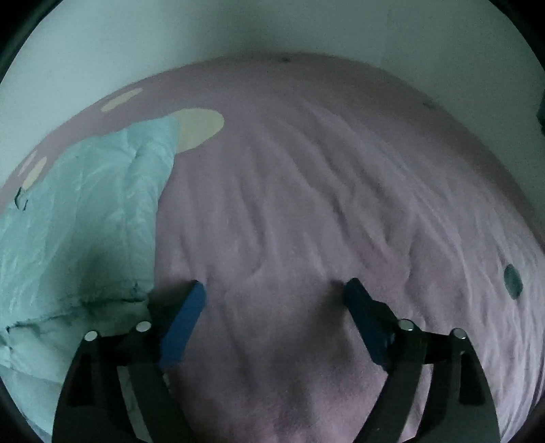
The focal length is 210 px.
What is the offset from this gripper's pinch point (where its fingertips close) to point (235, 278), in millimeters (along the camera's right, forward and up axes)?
(-27, 3, 5)

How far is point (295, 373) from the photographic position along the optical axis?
0.322 feet

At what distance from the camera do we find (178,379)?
92mm

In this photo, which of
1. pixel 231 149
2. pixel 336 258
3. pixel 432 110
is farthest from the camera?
pixel 432 110

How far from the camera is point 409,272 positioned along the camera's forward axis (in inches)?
5.19

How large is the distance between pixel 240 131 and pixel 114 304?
0.214m

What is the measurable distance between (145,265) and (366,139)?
25.7 cm

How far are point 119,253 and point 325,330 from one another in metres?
0.139

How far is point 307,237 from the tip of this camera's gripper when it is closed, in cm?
4.3

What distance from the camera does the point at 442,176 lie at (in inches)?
7.76

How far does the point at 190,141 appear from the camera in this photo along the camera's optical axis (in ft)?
0.707

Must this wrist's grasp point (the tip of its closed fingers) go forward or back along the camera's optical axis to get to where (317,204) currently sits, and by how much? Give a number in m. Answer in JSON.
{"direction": "forward", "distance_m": 0.036}

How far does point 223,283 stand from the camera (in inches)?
5.14

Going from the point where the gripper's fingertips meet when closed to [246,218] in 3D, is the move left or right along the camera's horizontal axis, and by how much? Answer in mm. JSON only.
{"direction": "left", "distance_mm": 23}

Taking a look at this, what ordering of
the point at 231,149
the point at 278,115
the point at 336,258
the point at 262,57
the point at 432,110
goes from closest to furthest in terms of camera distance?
the point at 336,258 → the point at 231,149 → the point at 278,115 → the point at 432,110 → the point at 262,57

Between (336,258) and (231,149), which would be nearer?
(336,258)

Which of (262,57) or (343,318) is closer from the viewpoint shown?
(343,318)

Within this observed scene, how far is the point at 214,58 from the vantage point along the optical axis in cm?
44.8

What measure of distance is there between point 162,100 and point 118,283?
0.367 m

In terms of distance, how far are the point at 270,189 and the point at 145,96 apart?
42.1 centimetres

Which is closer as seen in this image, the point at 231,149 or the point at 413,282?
the point at 413,282

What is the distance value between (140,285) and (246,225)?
0.285 ft

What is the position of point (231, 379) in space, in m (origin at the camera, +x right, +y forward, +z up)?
(-0.026, 0.096, -0.084)

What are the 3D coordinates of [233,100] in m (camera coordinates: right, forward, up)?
(-0.066, 0.277, 0.202)

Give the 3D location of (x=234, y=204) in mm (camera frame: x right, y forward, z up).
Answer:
(-33, 165, 21)

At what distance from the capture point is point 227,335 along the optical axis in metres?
0.111

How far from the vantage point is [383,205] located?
166 mm
